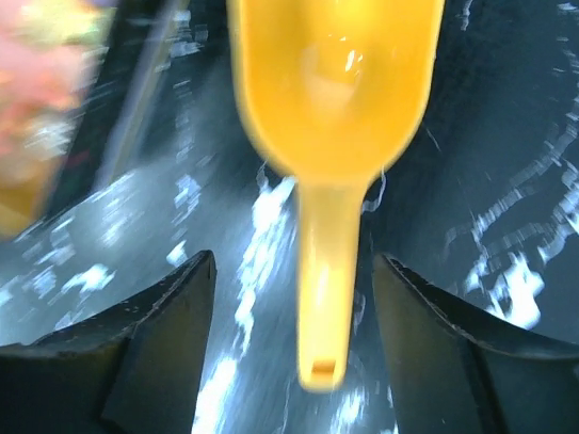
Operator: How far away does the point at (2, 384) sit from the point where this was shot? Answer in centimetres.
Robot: 4.7 cm
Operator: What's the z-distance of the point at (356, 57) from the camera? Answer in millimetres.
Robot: 138 mm
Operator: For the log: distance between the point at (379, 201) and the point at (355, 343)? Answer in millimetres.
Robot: 78 mm
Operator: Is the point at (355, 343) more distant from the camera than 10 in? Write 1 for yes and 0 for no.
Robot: 0
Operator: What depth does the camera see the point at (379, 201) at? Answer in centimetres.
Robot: 18.2 cm
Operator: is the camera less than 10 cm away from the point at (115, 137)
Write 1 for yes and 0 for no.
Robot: 0
